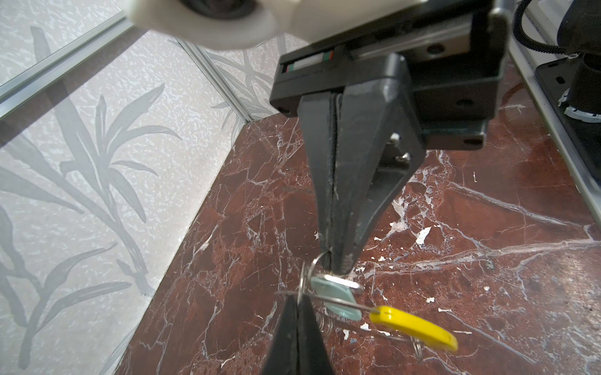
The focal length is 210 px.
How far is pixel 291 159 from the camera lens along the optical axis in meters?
0.522

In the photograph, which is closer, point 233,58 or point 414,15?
point 414,15

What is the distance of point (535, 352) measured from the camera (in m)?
0.188

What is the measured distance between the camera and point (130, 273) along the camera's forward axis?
49.5cm

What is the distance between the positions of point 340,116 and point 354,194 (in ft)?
0.103

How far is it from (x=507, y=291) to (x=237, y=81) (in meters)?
0.811

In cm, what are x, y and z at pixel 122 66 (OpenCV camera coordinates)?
(-43.8, -28.0, 51.8)

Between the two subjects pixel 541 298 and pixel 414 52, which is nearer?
pixel 414 52

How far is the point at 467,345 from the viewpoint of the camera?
0.210 meters

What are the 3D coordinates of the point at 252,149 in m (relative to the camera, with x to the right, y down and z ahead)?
(-0.145, -0.108, 0.647)

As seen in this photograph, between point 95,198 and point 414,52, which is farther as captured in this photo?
point 95,198

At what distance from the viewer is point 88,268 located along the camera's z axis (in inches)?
17.22

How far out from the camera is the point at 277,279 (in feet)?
1.169

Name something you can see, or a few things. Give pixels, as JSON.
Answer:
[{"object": "mint-headed key", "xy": [339, 293]}]

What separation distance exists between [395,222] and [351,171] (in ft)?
0.849

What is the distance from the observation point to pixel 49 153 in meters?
0.407

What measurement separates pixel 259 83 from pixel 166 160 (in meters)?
0.377

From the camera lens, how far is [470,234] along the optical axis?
10.21 inches
